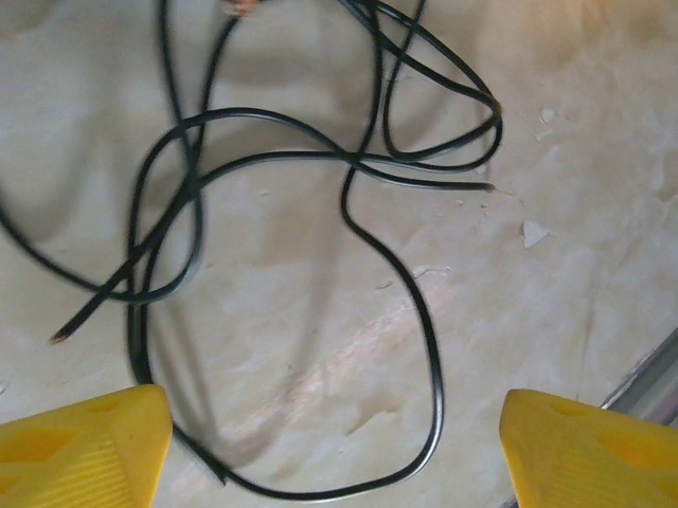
### How far does the camera sit from the spot at pixel (310, 360) in cm?
About 16.2 centimetres.

### how far away is the spot at pixel (310, 360) from the spot at pixel (287, 245)
Answer in cm.
About 4.6 centimetres.

### Range to the spot at pixel (298, 23) in cm?
About 15.6 centimetres.

### what is distance of the spot at pixel (287, 245) to the camera
Answer in cm.
About 15.7 centimetres.

### Tell me how far into the scene the spot at pixel (303, 469) sits, measured from the camera. Answer in cm.
About 16.2 centimetres.

### Quick one: depth of the spot at pixel (328, 194) in cm?
About 16.2 centimetres.

